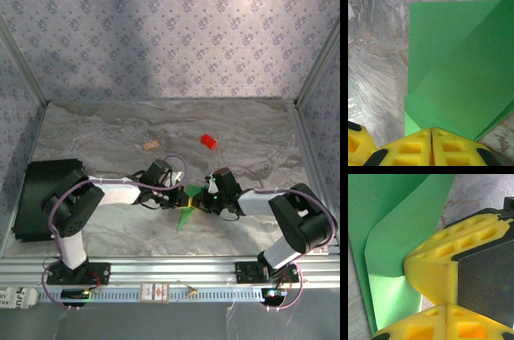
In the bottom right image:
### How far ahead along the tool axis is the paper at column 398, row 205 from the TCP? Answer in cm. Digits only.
3

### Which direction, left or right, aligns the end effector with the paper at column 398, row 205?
left

